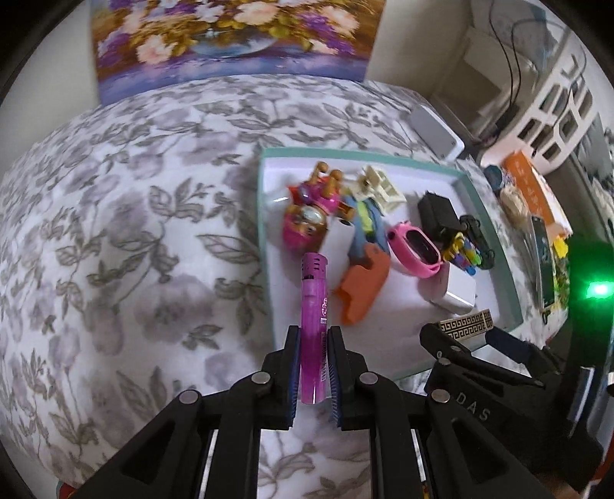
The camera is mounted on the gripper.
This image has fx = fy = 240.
<question>How far does point (141, 316) lie from the point of view of this shot?</question>
<answer>16.6 centimetres</answer>
<question>How far does point (261, 412) lie from the point of view of this shot?</question>
<answer>6.7 centimetres</answer>
<question>How far does point (261, 171) lie from the point of view of this shot?</question>
<answer>20.5 centimetres</answer>
